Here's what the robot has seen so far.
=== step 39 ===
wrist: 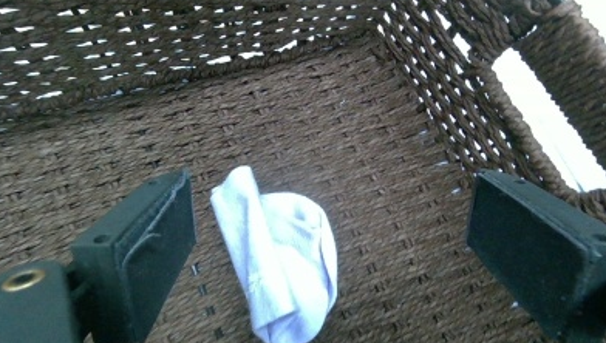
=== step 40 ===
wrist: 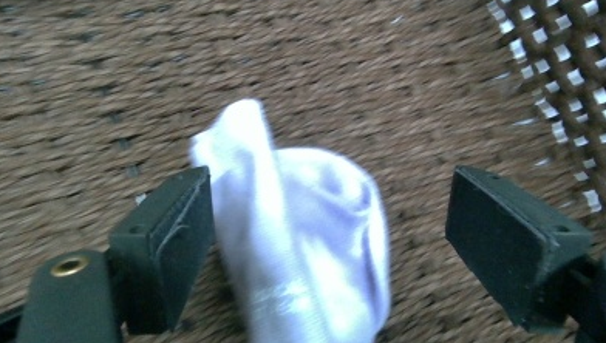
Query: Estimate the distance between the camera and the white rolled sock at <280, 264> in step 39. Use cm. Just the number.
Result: 16.0
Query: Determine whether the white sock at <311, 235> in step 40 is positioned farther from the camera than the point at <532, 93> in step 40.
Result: no
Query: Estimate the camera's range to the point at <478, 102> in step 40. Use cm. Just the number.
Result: 16.2
